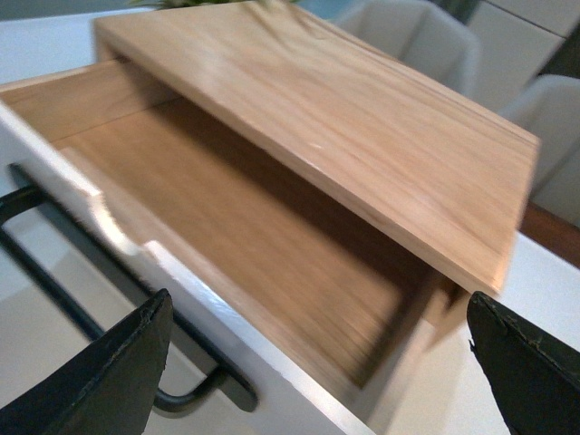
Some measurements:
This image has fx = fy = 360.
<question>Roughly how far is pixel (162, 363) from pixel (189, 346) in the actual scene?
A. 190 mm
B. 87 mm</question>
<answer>B</answer>
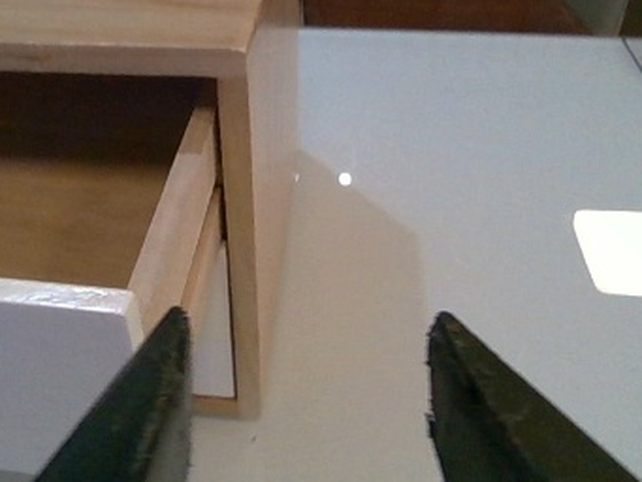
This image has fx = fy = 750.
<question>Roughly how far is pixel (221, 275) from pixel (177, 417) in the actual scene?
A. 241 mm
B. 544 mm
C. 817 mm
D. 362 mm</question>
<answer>A</answer>
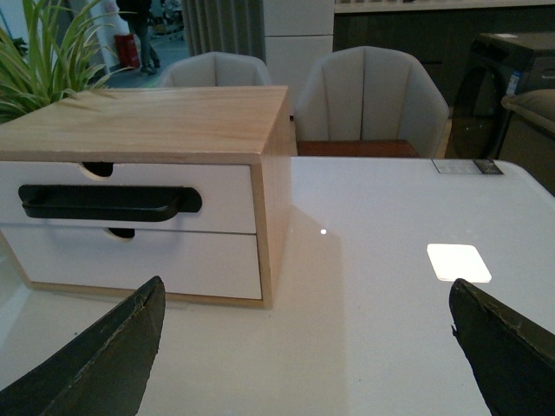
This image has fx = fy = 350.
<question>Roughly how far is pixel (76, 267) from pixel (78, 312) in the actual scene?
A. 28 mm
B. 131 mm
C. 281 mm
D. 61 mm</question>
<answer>D</answer>
